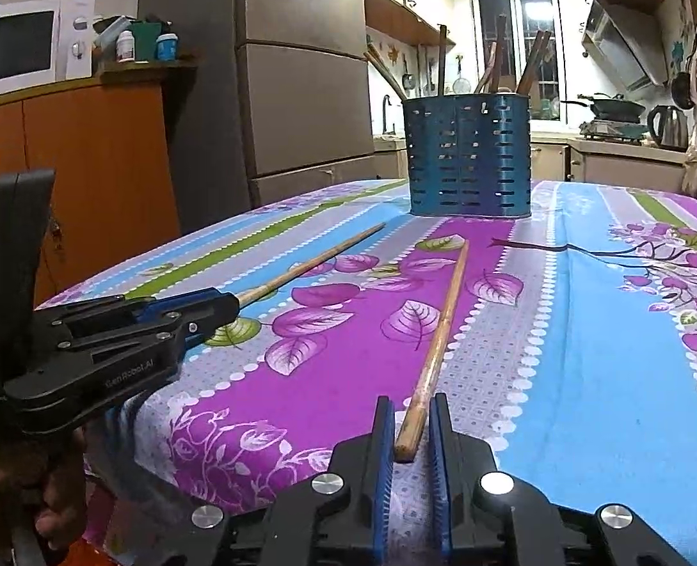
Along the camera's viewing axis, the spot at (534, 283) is 226 mm out.
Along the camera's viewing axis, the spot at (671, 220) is 350 mm out.
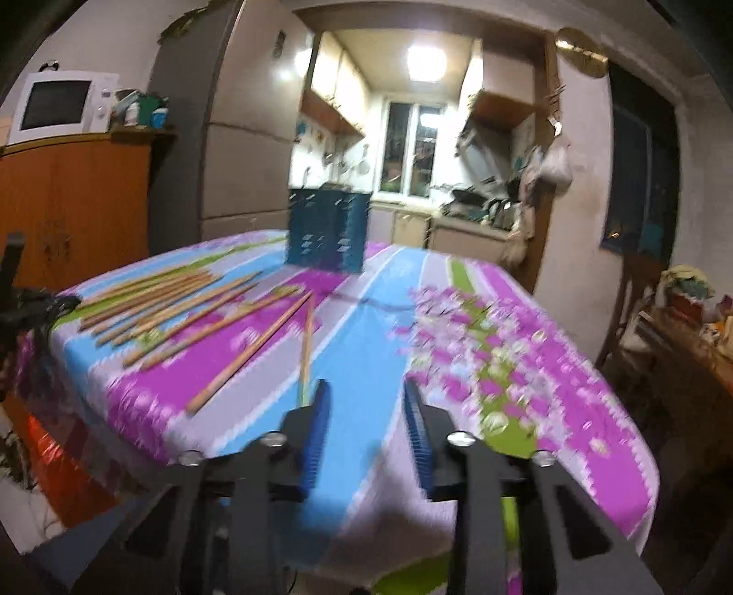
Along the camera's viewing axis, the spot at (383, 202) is 3144 mm out.
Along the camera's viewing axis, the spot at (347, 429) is 156 mm out.
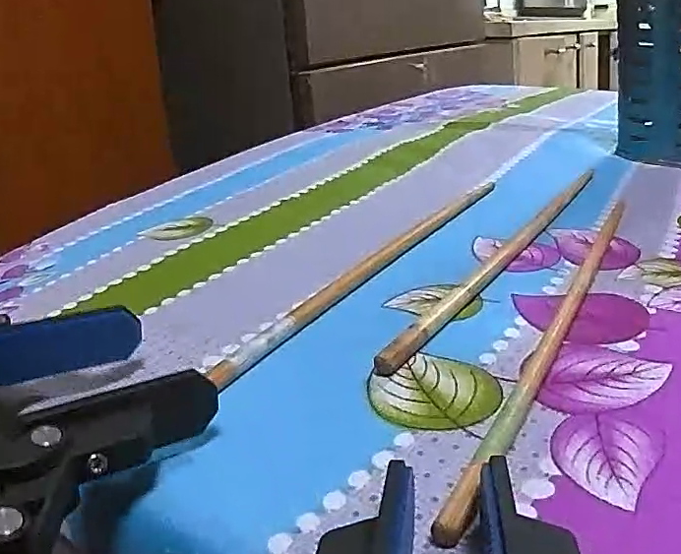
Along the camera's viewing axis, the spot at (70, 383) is 192 mm out.
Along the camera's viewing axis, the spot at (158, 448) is 146 mm out.
